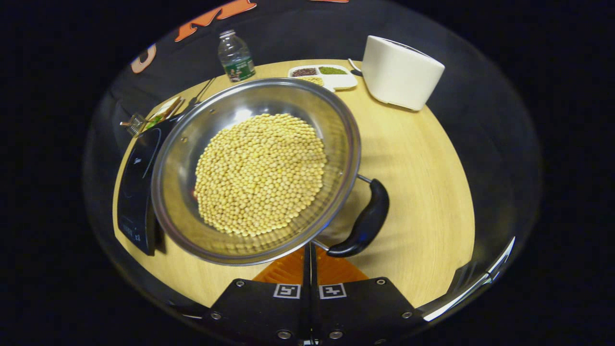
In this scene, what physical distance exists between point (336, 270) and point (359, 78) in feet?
1.399

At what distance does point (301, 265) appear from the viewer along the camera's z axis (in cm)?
9.3

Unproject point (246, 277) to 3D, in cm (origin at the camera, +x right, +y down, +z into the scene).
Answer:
(-8.2, 14.9, 14.8)

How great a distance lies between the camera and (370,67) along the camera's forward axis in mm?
220

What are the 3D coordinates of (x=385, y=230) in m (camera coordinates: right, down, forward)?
(0.095, 0.075, 0.161)

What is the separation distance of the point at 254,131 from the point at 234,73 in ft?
0.515

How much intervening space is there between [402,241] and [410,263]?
0.042 m

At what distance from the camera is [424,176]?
184mm

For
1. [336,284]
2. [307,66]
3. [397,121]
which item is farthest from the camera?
[307,66]

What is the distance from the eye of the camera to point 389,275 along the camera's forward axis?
0.443 ft

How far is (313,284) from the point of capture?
0.232 feet

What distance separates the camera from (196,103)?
301mm

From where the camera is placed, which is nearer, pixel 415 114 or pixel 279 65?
pixel 415 114

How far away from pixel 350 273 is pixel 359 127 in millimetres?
225

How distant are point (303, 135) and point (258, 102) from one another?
0.103 m

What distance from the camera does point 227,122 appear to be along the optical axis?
0.213m

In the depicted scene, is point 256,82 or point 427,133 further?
point 427,133

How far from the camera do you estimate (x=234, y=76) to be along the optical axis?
0.204 metres

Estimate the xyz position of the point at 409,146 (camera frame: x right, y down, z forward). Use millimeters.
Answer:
(164, -55, 207)

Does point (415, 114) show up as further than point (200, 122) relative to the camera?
Yes

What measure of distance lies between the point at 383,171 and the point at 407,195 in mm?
52

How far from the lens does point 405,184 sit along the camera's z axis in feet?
0.598

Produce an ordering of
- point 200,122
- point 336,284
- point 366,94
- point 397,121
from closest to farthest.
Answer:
1. point 336,284
2. point 200,122
3. point 397,121
4. point 366,94
